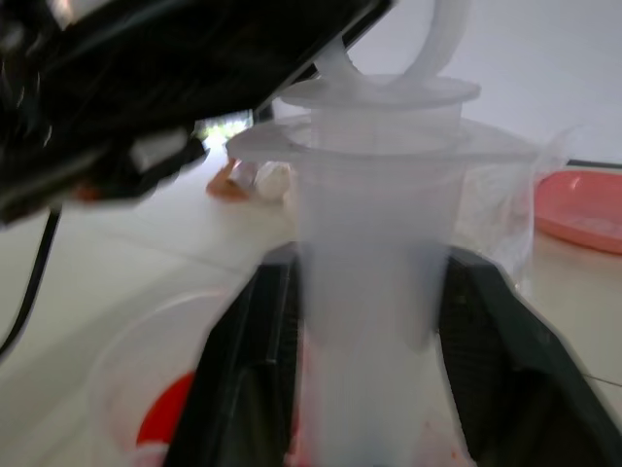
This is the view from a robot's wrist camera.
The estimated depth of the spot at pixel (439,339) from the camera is 9.0 cm.
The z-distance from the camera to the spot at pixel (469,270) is 7.5 cm.
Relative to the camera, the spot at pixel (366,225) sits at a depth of 7.7 cm.
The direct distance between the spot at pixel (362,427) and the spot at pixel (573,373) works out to 5.2 cm.
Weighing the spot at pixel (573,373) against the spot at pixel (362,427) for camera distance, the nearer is the spot at pixel (573,373).
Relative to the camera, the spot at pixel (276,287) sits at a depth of 7.5 cm.
